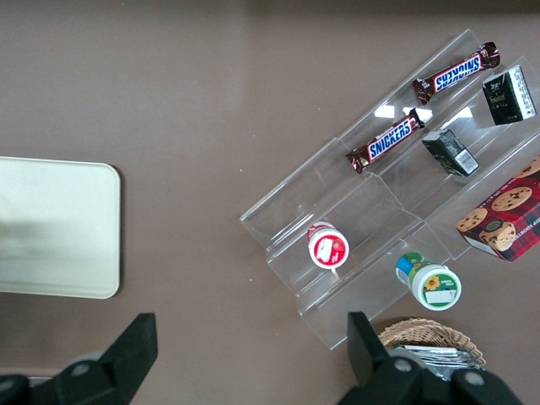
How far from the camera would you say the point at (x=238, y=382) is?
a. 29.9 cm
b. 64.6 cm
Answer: b
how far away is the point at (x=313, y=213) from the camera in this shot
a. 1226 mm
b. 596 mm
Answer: b
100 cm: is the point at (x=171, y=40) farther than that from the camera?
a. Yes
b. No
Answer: b
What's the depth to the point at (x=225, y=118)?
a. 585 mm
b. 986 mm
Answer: a
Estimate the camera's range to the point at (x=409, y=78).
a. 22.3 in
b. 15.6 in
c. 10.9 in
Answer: a
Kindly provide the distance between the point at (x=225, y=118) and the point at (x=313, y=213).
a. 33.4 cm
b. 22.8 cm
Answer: b
